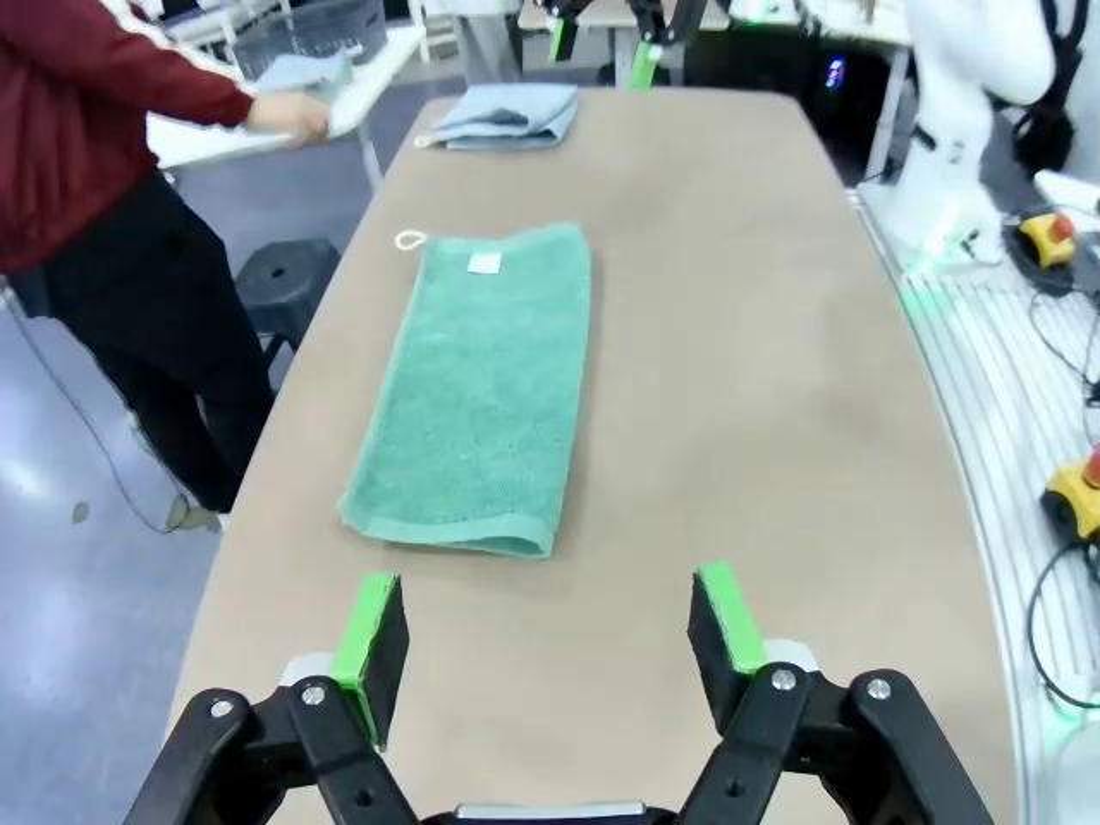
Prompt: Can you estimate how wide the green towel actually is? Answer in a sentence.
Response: The real width of the green towel is roughly 0.170 m.

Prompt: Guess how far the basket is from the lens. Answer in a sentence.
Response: As far as I can tell, the basket is 1.017 m from the camera.

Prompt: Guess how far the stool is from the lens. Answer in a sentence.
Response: In camera coordinates, the stool has a depth of 1.428 m.

